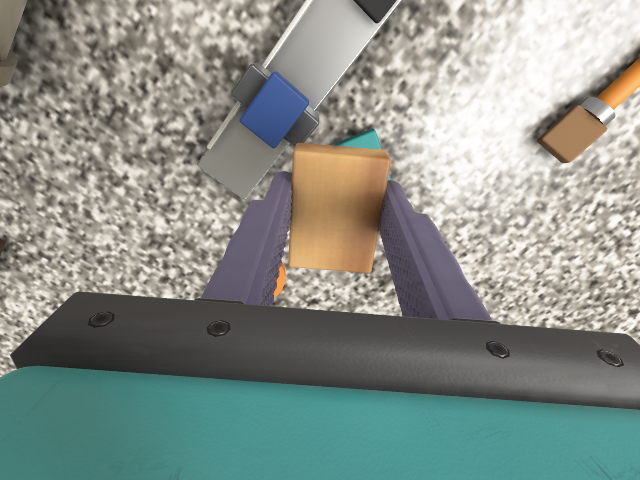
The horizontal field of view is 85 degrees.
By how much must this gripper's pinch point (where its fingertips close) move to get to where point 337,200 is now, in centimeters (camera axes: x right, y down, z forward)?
(0.0, 0.5, -2.0)

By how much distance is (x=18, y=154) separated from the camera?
0.999 ft

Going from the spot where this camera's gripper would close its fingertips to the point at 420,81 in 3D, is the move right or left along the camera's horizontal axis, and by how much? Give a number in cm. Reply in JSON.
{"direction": "right", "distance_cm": 7.0}

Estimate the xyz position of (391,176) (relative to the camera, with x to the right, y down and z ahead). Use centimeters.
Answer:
(6.5, -5.7, 31.6)

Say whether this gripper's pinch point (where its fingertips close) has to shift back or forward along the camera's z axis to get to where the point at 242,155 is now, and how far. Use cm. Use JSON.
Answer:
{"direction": "forward", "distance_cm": 8.3}

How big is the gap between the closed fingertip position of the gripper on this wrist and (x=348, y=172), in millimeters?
29

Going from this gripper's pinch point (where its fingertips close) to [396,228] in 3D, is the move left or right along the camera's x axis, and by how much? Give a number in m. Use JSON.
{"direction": "right", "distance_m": 0.025}

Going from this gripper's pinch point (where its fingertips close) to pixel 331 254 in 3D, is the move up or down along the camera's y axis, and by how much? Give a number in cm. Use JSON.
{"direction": "down", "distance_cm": 3.5}

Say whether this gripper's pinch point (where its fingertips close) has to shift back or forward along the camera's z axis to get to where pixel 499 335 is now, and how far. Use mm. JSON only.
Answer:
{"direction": "back", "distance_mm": 129}

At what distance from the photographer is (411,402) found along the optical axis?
60mm

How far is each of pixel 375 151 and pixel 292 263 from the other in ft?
0.26

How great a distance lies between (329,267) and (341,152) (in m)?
0.07

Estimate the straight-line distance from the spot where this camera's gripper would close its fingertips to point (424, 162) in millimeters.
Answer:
139

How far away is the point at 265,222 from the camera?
0.458 feet

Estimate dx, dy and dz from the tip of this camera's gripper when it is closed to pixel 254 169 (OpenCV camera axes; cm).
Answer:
(-6.5, -3.3, 8.9)

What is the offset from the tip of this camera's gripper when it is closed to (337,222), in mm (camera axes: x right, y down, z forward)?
(0, 17, -14)

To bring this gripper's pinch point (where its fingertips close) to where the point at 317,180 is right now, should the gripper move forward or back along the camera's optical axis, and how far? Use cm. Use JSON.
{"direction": "back", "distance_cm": 2.5}

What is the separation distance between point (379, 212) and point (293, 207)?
1.84 inches

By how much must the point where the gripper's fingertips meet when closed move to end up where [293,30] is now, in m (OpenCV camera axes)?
(-0.028, -0.122, 0.041)

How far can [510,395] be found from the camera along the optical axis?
0.07 meters
